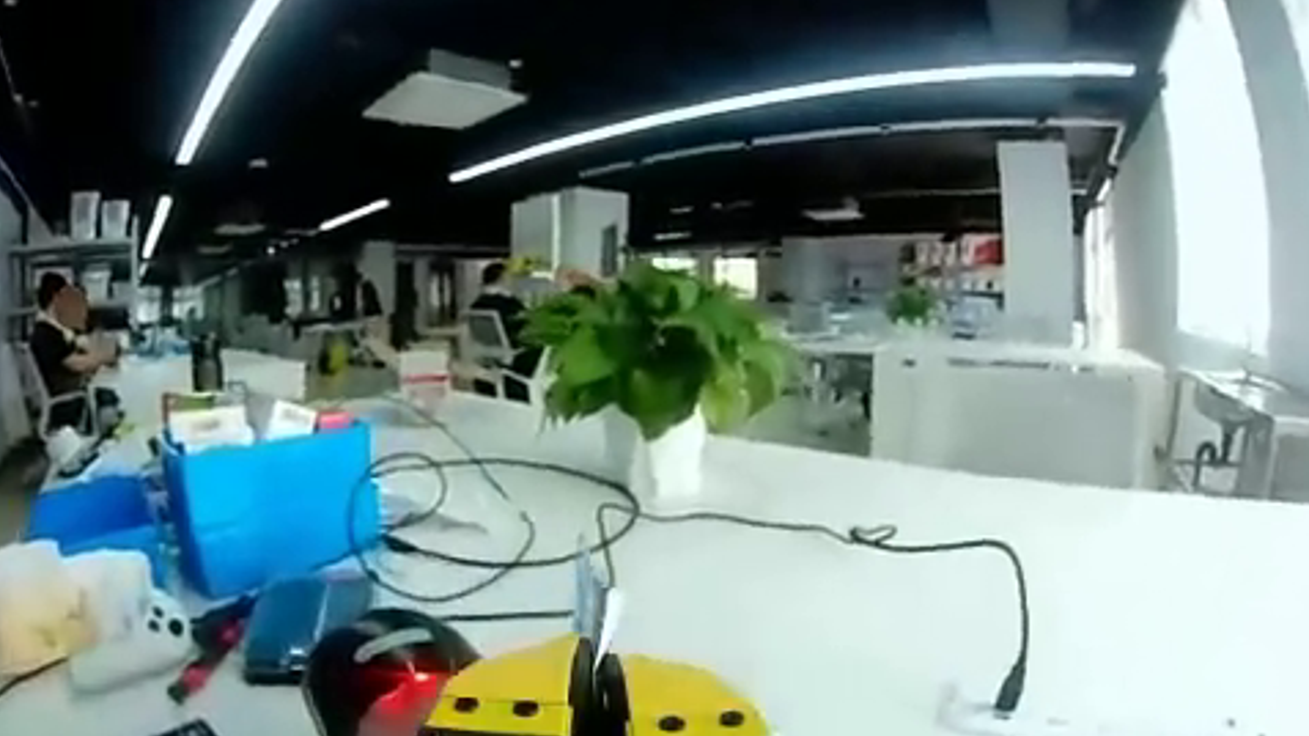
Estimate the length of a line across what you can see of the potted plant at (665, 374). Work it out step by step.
Real span ≈ 25.8 cm
Opposite edges: (573, 292), (725, 427)
Span in pixels = sqrt((725 - 573)^2 + (427 - 292)^2) = 203 px
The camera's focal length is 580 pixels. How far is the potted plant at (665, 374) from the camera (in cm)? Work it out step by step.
Depth = focal length * real span / span in pixels = 580 * 25.8 / 203 = 73.7 cm
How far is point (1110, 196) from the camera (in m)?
3.669
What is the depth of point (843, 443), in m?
3.661
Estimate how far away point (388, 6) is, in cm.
264.0
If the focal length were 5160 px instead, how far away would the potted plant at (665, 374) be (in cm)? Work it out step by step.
Depth = focal length * real span / span in pixels = 5160 * 25.8 / 203 = 655.8 cm
